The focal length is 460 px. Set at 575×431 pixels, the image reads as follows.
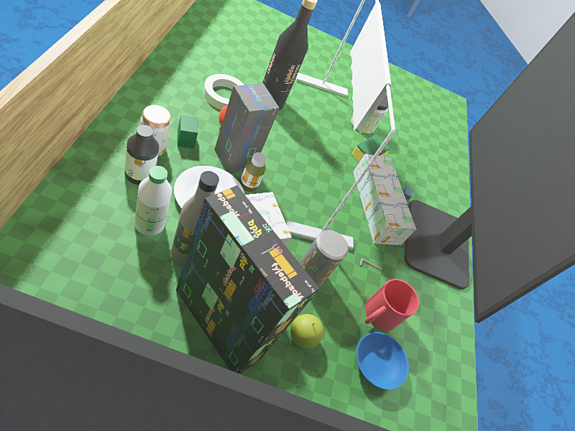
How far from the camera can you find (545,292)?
2256 mm

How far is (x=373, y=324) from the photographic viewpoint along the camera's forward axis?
938 millimetres

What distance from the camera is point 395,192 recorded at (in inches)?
42.95

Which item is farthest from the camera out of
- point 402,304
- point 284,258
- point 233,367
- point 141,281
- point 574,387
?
point 574,387

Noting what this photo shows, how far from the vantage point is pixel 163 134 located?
0.955 m

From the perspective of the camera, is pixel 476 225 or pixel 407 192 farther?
pixel 407 192

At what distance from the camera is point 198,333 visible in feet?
2.657

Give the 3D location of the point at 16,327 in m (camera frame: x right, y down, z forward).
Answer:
(-0.329, 0.137, 0.558)

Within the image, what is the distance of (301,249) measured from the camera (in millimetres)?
991

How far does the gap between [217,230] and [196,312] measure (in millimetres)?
237

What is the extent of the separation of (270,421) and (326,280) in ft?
1.339

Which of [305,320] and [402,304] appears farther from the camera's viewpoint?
[402,304]

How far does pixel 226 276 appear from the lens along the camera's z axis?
667 millimetres

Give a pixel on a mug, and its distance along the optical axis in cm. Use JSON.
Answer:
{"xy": [397, 299], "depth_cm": 96.9}

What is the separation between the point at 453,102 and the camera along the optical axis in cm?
156.8

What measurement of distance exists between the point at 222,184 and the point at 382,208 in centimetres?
36.6

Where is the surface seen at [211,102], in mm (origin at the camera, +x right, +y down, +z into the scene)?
(-191, -285, 1155)

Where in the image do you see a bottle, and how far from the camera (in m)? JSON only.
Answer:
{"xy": [254, 172], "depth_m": 0.987}

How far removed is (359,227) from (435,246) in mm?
199
